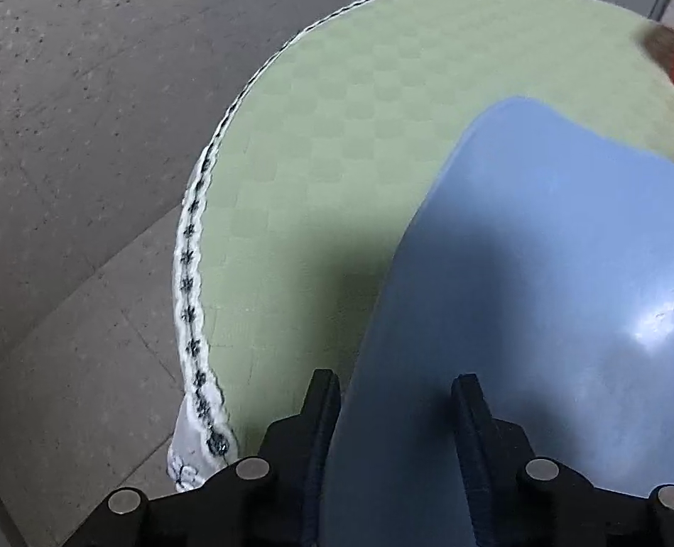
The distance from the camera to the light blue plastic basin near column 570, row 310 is 149 mm.
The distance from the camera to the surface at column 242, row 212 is 149 mm.
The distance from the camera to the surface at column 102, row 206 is 1130 mm.
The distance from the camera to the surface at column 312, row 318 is 131 mm.
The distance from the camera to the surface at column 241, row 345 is 126 mm.
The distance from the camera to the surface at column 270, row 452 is 86 mm.
